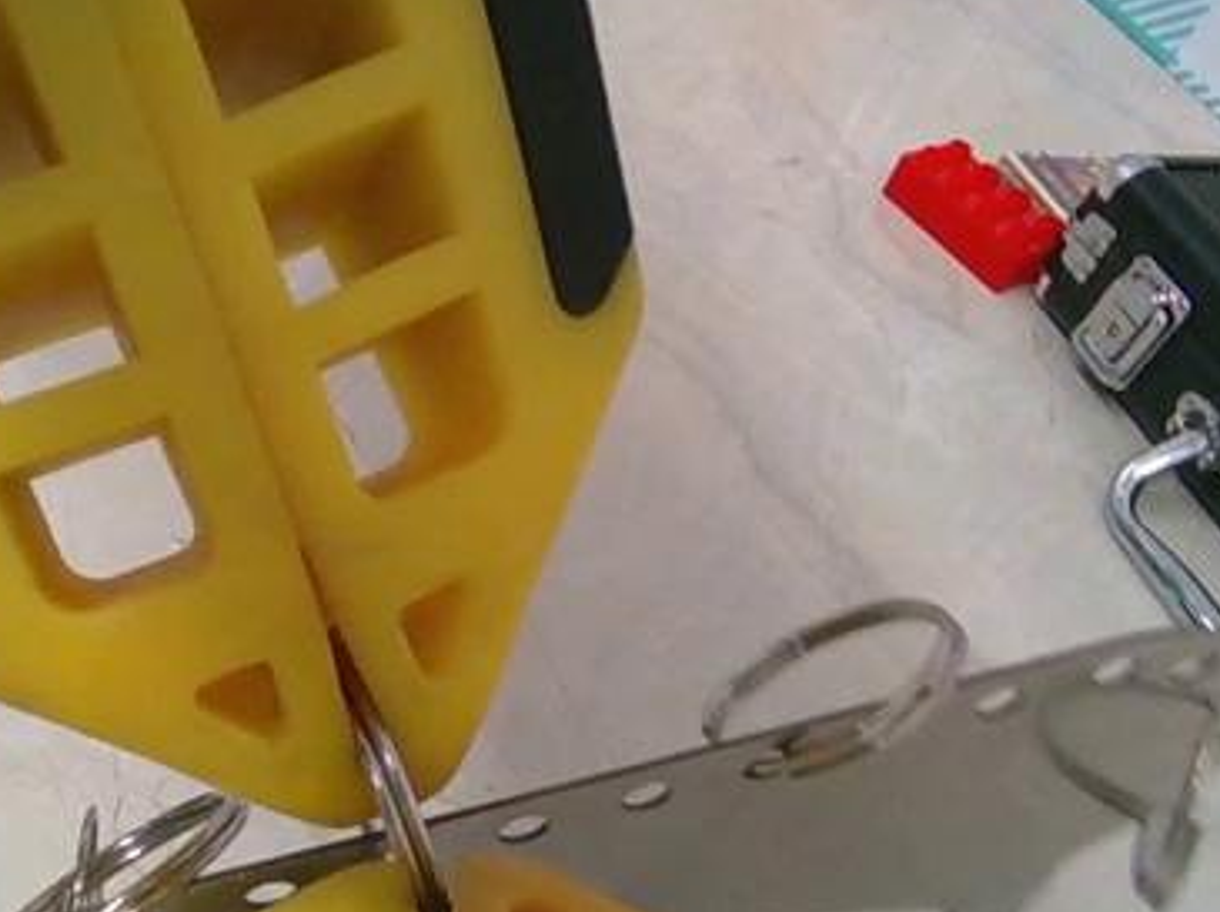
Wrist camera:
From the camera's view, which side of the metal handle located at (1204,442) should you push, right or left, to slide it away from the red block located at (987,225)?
left
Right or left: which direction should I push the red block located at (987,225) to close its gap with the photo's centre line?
left
